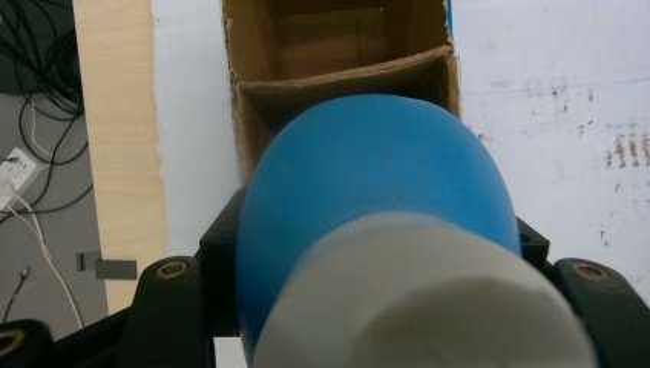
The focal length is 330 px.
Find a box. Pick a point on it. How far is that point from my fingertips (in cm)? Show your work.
Where the fingertips would meet: at (353, 206), depth ≈ 11.4 cm
Box: at (316, 49), depth ≈ 30.4 cm
Ahead = object depth - fingertip depth = 30.4 - 11.4 = 19.0 cm
Right of the fingertips ≈ -1.8 cm
Down from the fingertips ≈ -13.1 cm
Distance = sqrt(ahead^2 + right^2 + down^2) = sqrt(19.0^2 + (-1.8)^2 + (-13.1)^2) = 23.1 cm
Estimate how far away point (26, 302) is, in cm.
108.2
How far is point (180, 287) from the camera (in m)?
0.076
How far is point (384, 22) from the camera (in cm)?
29.9
